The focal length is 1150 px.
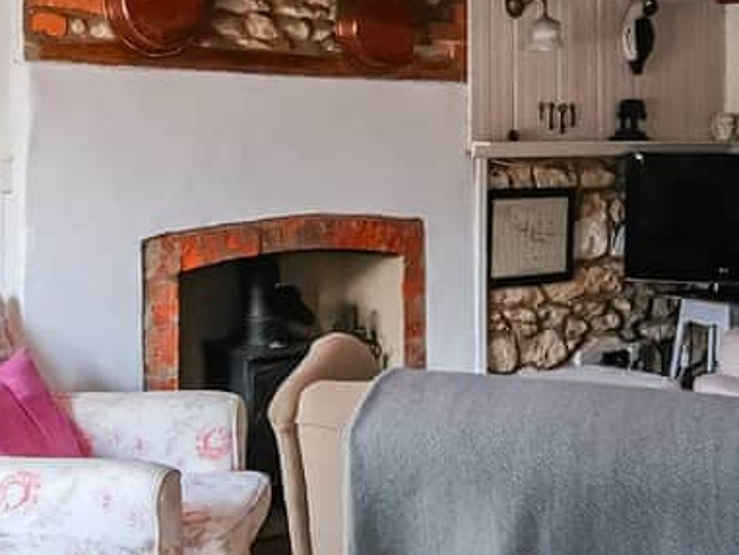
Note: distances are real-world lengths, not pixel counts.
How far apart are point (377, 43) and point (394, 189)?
0.57 m

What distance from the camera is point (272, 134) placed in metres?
4.03

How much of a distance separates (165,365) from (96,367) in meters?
0.25

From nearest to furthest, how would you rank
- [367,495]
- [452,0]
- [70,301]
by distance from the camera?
[367,495] → [70,301] → [452,0]

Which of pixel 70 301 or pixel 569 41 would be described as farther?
pixel 569 41

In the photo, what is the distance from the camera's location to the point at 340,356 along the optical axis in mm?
1571

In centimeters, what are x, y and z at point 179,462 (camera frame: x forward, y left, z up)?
(322, 53, -51)

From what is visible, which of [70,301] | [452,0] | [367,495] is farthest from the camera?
[452,0]

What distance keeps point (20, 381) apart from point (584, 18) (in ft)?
10.2

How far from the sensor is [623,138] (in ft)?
17.0

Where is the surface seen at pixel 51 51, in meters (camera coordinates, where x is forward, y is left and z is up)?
(3.50, 0.99, 0.70)

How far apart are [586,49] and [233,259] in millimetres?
2021

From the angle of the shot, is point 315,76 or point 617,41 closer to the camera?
point 315,76

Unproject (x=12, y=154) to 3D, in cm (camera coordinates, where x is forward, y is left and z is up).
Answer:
(353, 111, 38)

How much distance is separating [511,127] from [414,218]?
68 centimetres

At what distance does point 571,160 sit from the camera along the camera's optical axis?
5083 mm

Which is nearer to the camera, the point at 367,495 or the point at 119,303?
the point at 367,495

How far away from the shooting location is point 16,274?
11.6ft

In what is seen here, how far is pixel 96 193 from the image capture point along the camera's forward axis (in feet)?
11.9

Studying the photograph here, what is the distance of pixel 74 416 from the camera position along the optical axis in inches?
129

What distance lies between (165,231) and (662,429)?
278 centimetres

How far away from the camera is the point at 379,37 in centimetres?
419

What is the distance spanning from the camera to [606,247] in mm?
5236
